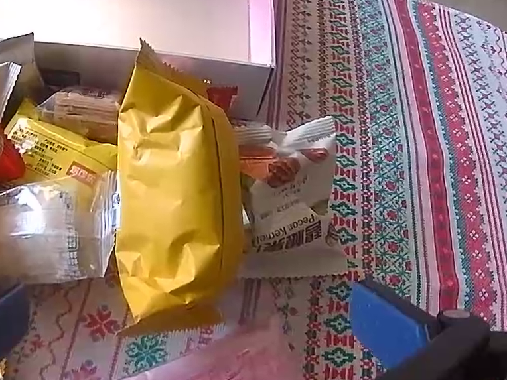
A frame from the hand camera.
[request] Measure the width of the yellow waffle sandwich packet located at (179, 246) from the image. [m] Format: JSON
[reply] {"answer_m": 0.048}
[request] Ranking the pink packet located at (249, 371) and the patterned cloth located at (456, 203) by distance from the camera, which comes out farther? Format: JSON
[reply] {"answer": "patterned cloth"}
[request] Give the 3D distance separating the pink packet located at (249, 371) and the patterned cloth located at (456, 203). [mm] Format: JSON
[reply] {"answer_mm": 190}
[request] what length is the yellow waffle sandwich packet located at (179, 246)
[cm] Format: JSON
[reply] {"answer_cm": 10.5}
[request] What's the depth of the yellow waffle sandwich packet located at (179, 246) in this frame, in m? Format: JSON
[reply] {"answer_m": 0.185}
